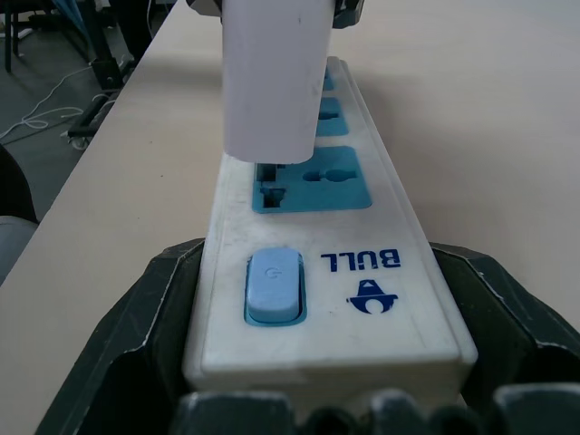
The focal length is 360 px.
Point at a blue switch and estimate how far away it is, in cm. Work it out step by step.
Pixel: (273, 292)
Edges: (246, 285), (299, 285)
Size in pixels = 299 - 246 = 53 px
Real size ~ 1.0 cm
Depth = focal length * real size / size in pixels = 360 * 1.0 / 53 = 6.8 cm
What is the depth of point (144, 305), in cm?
6.2
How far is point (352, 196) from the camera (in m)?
0.093
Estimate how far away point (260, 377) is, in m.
0.063
